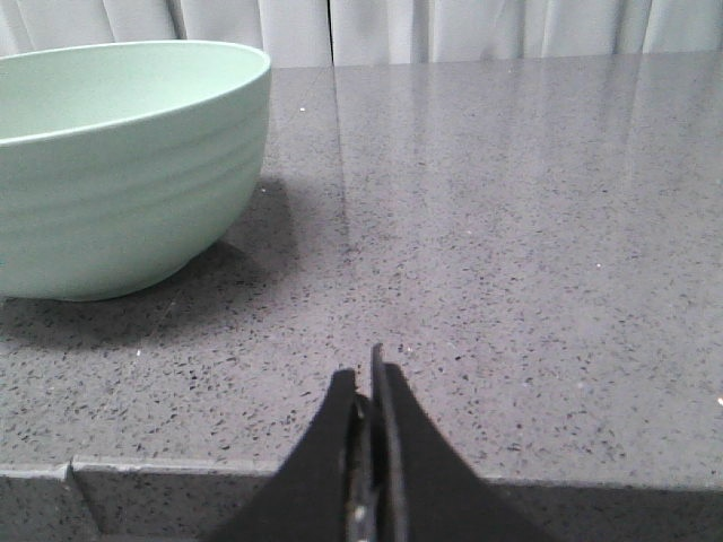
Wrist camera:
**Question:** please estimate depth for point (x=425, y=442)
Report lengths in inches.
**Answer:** 3.3

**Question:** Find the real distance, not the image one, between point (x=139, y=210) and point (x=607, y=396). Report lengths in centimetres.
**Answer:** 19.0

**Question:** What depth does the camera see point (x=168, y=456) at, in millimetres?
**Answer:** 194

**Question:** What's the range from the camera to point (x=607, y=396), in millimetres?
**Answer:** 206

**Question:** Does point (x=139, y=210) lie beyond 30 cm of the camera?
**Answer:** No

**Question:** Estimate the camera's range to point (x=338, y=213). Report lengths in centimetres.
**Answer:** 35.2

